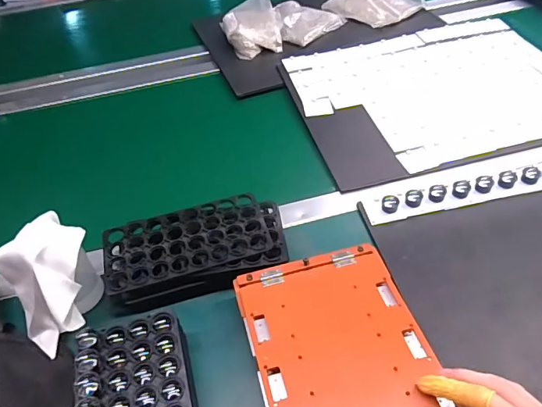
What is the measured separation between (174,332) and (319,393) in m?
0.153

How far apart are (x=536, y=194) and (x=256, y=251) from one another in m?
0.384

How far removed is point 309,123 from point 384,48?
25.8 centimetres

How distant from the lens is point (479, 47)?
2.759 feet

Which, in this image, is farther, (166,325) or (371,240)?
(371,240)

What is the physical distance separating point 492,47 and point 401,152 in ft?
1.204

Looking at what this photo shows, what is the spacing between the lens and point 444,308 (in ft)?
1.646

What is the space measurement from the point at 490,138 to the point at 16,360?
68.2 centimetres

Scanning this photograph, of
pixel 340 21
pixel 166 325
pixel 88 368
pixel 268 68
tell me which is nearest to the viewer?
pixel 88 368

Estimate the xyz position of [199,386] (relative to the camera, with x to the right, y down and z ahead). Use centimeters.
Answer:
(-7.4, 19.1, 45.3)

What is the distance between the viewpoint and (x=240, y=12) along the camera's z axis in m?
0.921

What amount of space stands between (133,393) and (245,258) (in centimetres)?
18.4

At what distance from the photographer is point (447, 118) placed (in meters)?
0.707

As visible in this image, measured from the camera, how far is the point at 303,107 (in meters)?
0.753

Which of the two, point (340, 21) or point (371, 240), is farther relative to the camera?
point (340, 21)

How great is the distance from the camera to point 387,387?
38.6cm

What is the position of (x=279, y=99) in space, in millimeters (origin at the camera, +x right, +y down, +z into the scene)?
(15, -185, 785)

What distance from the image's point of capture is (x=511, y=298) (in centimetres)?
49.7

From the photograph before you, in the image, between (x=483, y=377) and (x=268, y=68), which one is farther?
(x=268, y=68)

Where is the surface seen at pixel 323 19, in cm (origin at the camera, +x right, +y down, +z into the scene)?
(11.4, -39.8, 95.3)

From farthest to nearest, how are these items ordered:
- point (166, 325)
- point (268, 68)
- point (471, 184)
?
point (268, 68) > point (471, 184) > point (166, 325)

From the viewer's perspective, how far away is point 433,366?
39.7 centimetres

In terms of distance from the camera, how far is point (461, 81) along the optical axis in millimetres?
778
